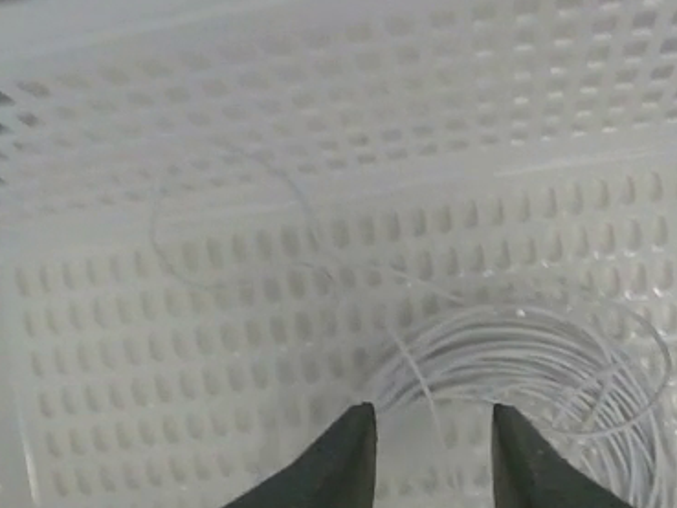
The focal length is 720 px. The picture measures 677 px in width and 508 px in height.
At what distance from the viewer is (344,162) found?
25.3 cm

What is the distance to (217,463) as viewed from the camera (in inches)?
10.89

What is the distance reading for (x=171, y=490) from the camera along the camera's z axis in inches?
11.02

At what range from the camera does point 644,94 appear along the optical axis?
0.717 feet

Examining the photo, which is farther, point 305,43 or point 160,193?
point 160,193

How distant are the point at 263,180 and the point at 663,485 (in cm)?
18.1

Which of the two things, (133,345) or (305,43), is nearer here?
(305,43)

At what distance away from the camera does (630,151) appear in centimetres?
24.8

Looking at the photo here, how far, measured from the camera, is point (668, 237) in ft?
0.807

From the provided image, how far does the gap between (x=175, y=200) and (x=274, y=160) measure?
0.148 ft

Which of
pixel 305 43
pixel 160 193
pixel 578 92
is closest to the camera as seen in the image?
pixel 305 43

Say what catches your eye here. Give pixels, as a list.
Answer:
- neat white wire coil (554, 367)

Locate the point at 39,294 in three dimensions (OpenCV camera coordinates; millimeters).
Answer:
(-113, 16, 293)

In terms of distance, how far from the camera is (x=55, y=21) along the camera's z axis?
0.181 meters

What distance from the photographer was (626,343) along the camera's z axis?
0.810 ft

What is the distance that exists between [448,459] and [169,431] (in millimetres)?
107

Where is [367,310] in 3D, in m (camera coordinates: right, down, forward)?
(0.011, 0.021, 0.265)

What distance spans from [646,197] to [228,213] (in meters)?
0.152
